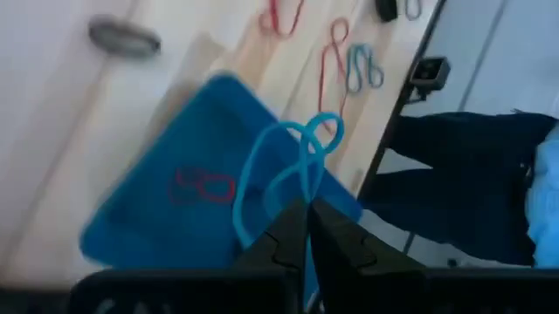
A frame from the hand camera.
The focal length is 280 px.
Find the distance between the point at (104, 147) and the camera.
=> 10.2in.
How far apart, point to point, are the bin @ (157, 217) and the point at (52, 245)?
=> 3.5in.
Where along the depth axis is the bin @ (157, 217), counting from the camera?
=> 11.5in.
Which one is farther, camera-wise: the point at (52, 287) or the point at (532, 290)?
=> The point at (52, 287).
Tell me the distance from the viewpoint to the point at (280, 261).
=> 2.4in.
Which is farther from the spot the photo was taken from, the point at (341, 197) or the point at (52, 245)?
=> The point at (341, 197).
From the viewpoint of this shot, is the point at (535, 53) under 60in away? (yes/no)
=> No.
